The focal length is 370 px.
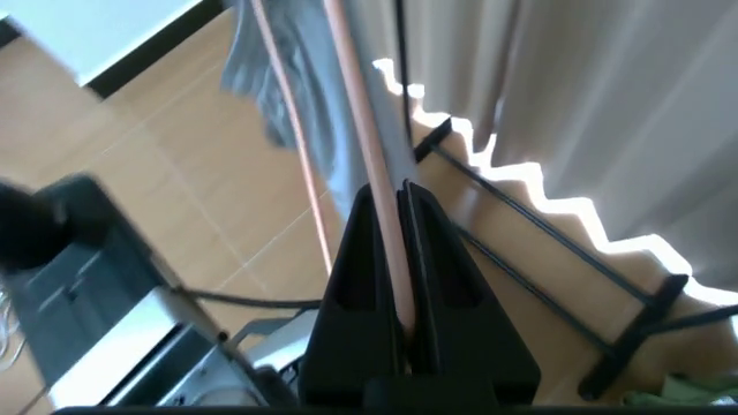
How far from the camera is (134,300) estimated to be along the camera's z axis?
1.217ft

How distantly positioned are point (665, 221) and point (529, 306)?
0.382 m

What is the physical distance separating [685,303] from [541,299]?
1.035 feet

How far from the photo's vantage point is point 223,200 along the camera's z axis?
1.251 metres

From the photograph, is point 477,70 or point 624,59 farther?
point 477,70

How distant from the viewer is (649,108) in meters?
0.642

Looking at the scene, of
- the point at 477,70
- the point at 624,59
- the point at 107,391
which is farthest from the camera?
the point at 477,70

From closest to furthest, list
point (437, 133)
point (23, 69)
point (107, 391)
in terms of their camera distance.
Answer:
point (107, 391) < point (437, 133) < point (23, 69)

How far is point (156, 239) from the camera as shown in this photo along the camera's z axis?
4.096ft

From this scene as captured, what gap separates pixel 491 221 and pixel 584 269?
0.257m

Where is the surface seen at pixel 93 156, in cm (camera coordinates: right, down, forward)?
(-106.6, -20.0, 145.3)

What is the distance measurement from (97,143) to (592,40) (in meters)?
1.680

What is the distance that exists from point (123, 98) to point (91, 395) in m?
1.545

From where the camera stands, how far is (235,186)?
1.261 metres

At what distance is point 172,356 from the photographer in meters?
0.348

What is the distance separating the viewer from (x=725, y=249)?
2.615 feet

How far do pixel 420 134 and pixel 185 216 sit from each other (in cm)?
82.7

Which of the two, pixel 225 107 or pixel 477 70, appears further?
pixel 225 107

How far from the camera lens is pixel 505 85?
34.49 inches

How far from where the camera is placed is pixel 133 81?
1.564 metres

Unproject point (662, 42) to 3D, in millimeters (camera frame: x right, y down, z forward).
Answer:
(445, -248, 555)

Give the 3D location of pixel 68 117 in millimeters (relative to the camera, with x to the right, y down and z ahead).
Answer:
(-1263, -384, 1573)
